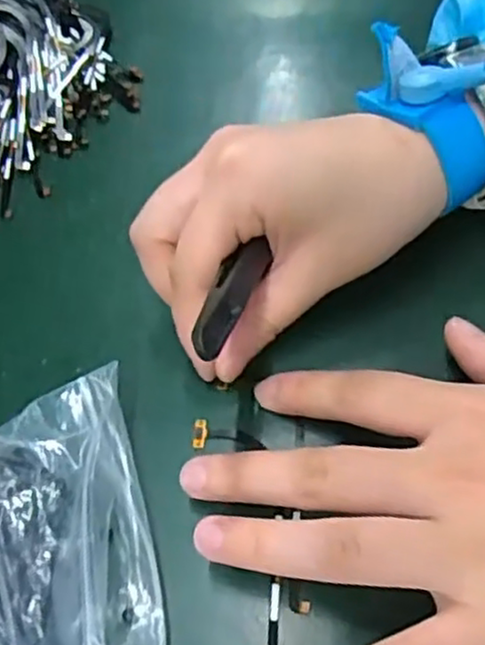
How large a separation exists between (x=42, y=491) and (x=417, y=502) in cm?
11.1

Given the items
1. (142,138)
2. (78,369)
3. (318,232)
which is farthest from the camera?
(142,138)

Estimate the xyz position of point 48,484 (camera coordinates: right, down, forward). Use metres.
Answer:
(-0.059, 0.050, 0.217)

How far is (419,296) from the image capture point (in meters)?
0.260

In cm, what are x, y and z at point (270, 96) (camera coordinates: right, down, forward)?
(1.3, -10.2, 31.8)

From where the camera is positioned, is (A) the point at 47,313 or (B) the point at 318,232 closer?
(B) the point at 318,232

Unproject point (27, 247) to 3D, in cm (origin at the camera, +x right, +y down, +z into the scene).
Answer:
(-8.8, -3.1, 29.1)

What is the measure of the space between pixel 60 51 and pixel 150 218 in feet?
0.496

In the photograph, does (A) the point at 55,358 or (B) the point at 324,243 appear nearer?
(B) the point at 324,243

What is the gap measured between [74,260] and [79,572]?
0.425ft

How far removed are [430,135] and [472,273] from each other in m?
0.058

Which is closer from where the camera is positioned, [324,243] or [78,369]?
[324,243]

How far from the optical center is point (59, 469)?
220 millimetres

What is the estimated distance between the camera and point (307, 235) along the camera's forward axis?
8.83 inches

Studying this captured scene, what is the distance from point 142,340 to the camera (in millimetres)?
262

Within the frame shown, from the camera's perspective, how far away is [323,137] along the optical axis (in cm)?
22.4

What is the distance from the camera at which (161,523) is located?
0.762ft

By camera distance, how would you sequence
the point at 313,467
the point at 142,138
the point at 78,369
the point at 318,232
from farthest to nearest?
the point at 142,138, the point at 78,369, the point at 318,232, the point at 313,467

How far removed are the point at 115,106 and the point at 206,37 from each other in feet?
0.181

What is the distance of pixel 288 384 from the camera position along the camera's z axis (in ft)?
0.766

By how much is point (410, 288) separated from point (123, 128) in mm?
149

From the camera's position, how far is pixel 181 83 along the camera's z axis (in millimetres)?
326

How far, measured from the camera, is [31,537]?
0.207m
